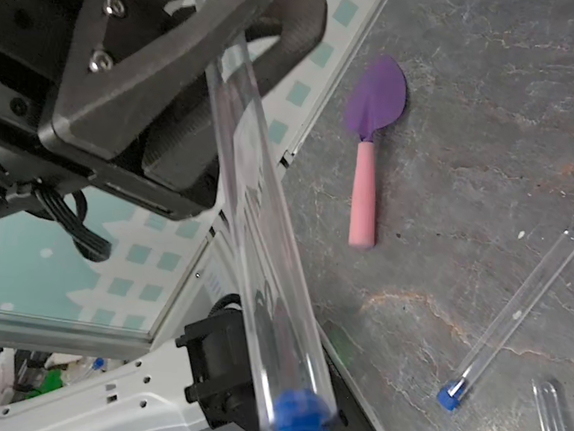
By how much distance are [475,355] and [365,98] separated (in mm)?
276

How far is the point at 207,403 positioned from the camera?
0.405 m

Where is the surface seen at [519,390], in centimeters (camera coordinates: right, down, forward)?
(17.2, 12.0, 37.2)

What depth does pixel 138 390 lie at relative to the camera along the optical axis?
0.410 meters

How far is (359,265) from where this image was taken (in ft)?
1.709

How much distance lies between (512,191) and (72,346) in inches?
25.28

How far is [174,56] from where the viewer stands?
14.1 centimetres

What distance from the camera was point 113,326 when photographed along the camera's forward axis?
788mm

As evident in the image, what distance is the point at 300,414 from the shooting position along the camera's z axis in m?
0.095

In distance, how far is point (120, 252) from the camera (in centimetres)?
72.5

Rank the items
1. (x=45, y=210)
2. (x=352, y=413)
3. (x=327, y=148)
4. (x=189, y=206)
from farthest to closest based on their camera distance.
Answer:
(x=327, y=148) > (x=352, y=413) > (x=45, y=210) > (x=189, y=206)

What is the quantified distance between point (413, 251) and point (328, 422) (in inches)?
15.55

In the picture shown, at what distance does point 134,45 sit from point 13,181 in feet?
0.300

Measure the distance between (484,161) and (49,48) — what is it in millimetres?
375

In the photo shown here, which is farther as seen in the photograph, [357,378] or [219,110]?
[357,378]

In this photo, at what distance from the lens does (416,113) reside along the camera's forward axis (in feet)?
1.687

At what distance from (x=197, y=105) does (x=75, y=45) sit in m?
0.043

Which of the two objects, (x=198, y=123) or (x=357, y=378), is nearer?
(x=198, y=123)

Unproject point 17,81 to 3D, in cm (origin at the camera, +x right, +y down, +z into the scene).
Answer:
(-8.7, -4.1, 16.2)

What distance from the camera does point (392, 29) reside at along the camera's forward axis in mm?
572

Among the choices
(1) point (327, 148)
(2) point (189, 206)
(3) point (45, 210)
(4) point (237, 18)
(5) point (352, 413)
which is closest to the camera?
(4) point (237, 18)

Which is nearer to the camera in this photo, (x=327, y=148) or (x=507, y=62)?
(x=507, y=62)

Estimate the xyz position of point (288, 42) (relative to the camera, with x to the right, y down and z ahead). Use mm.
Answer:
(1, -48, 149)
